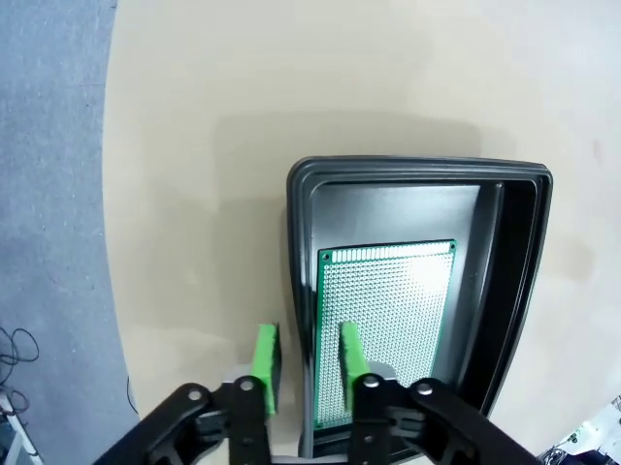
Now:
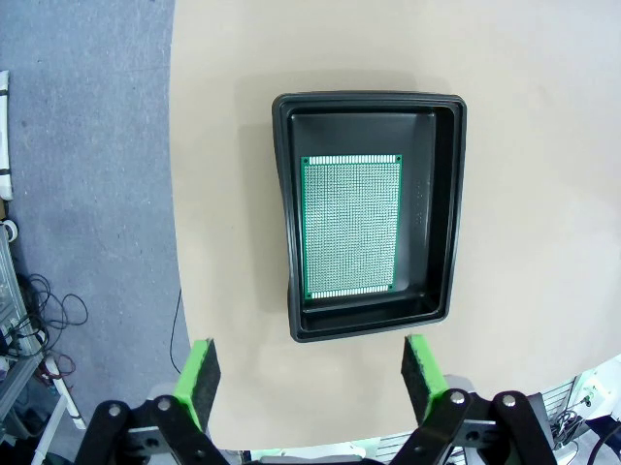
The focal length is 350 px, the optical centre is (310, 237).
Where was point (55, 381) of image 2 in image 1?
[9, 417]
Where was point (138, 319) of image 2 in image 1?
[91, 358]
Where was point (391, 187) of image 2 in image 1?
[438, 285]
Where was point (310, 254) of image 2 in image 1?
[325, 374]
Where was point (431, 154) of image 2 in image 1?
[490, 238]
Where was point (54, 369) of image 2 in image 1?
[7, 405]
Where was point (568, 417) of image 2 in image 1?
[552, 453]
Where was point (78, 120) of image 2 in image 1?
[26, 138]
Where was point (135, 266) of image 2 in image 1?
[86, 303]
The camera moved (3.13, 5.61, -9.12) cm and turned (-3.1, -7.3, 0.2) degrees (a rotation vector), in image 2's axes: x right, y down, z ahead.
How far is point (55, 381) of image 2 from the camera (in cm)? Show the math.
In image 1: (9, 417)
Lens distortion: too large to triangulate
Depth ≈ 125.6 cm
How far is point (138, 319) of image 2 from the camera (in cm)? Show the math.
In image 1: (91, 358)
Lens distortion: too large to triangulate
Depth ≈ 122.2 cm
